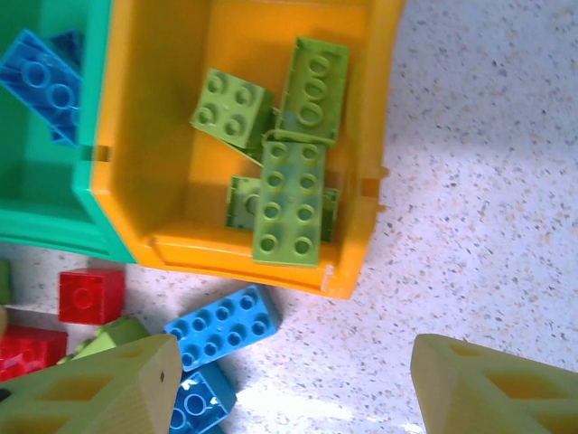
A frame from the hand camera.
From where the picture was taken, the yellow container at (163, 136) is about nineteen centimetres away.
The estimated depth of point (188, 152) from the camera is twenty-two centimetres.
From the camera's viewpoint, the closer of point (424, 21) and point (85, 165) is point (85, 165).
